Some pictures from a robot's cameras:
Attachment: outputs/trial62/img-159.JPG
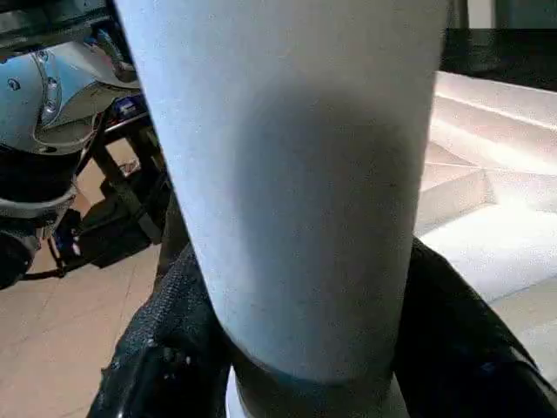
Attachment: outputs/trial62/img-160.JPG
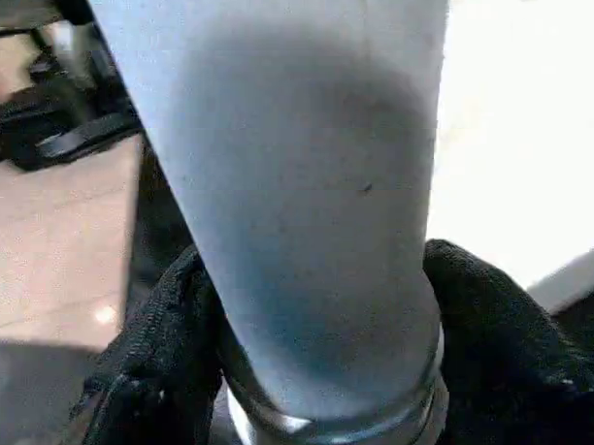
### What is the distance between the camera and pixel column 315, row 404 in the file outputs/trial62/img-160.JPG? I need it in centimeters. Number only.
7.4

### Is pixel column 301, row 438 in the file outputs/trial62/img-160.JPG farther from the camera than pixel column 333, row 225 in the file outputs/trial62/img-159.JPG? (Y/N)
Y.

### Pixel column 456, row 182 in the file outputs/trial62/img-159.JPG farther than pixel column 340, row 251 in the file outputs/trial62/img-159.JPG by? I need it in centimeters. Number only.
25.9

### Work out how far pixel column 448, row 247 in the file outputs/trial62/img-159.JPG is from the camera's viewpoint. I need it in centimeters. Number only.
27.9

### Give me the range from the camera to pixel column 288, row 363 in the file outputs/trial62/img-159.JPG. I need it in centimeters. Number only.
7.0

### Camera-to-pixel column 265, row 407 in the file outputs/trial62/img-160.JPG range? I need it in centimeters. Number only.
7.9

